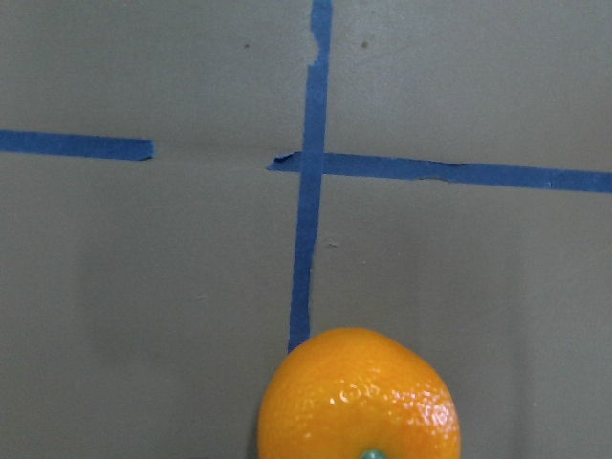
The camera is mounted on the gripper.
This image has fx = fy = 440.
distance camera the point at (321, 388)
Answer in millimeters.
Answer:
150 millimeters or so.
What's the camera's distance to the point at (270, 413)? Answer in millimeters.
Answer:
The point at (270, 413) sits about 157 millimeters away.
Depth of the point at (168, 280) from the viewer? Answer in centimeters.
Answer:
Around 19.5 centimeters.
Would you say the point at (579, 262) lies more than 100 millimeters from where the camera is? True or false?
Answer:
true
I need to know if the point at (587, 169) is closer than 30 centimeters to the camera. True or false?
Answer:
true
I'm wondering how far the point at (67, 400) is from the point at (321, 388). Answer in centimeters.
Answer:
I get 11.8 centimeters.
